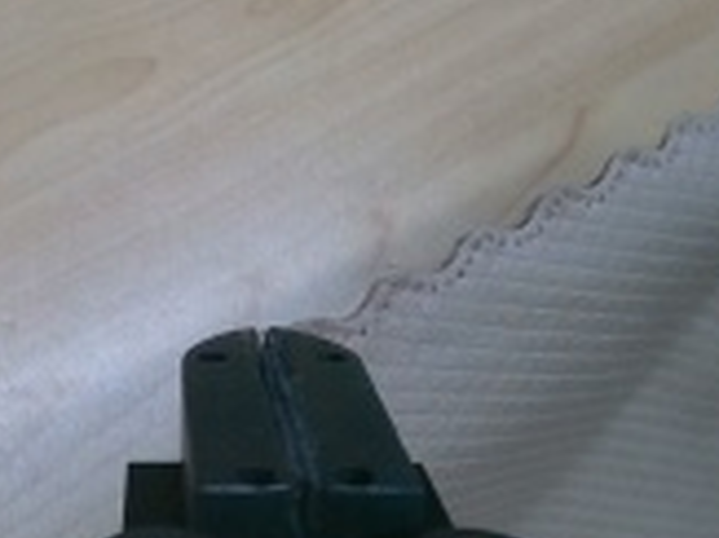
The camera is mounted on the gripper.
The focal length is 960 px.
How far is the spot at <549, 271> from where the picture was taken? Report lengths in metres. 0.120
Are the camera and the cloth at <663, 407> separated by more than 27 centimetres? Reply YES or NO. NO.
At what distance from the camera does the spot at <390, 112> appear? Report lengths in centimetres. 22.8
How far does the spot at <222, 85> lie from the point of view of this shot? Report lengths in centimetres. 21.6
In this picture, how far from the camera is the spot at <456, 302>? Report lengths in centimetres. 11.1
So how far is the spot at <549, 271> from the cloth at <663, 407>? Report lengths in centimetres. 5.5
